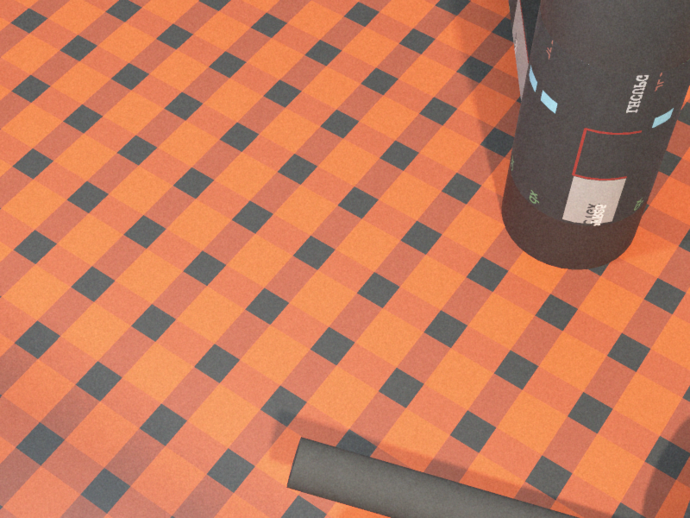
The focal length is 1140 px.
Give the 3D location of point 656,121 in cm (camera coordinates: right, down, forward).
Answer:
(14.4, -6.4, 52.6)

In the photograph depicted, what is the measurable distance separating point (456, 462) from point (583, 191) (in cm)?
14.7

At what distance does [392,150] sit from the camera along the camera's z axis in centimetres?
66.5

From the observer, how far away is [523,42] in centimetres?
67.7

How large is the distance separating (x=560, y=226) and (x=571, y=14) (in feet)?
0.449

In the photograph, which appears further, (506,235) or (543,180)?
(506,235)

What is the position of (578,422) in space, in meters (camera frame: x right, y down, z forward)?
(0.116, 0.081, 0.565)

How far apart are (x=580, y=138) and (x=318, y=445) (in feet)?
0.625

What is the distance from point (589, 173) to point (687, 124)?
0.158 metres

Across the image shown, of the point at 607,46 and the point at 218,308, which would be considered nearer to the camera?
the point at 607,46

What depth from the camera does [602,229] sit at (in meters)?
0.588

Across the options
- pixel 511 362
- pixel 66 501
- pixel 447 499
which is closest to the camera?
pixel 447 499

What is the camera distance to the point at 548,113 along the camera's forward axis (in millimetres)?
538

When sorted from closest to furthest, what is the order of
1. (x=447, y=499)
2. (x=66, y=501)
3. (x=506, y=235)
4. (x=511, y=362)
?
(x=447, y=499)
(x=66, y=501)
(x=511, y=362)
(x=506, y=235)

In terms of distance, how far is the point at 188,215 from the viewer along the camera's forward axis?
2.091 feet

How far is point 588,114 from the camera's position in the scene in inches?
20.48

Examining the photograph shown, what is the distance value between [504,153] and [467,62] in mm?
75

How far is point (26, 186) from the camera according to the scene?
0.648 metres

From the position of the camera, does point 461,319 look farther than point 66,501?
Yes

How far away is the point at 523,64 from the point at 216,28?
196 mm

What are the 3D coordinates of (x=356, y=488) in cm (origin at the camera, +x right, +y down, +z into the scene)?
(0.5, 9.5, 47.1)

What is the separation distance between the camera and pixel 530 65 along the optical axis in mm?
545

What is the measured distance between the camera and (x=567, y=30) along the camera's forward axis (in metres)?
0.494
